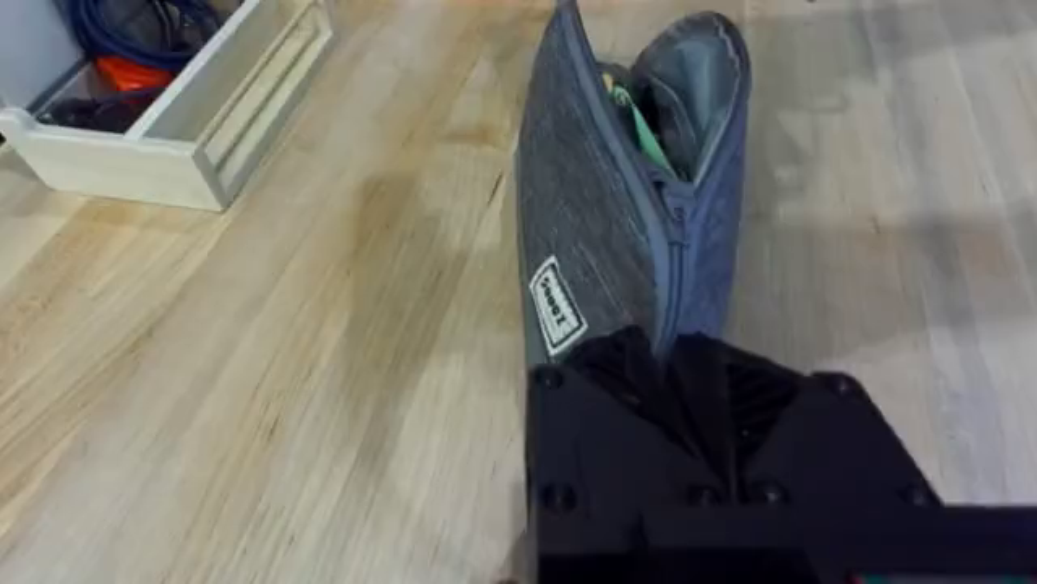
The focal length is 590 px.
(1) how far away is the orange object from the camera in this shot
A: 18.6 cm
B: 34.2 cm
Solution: B
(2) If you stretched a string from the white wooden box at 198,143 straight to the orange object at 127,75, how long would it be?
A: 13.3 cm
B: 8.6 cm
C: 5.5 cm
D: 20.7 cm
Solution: B
